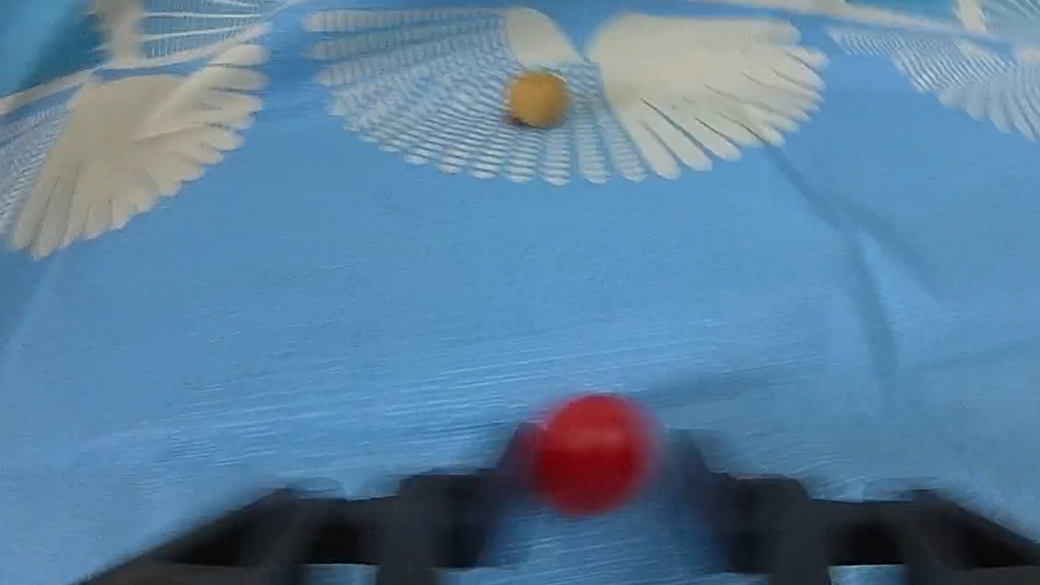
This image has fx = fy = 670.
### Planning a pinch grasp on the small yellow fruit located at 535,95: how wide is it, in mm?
27 mm.

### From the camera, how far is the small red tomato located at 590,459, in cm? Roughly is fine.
13 cm.

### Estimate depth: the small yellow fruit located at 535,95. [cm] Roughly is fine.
28 cm.

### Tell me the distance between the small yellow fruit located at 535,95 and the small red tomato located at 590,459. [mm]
192 mm.

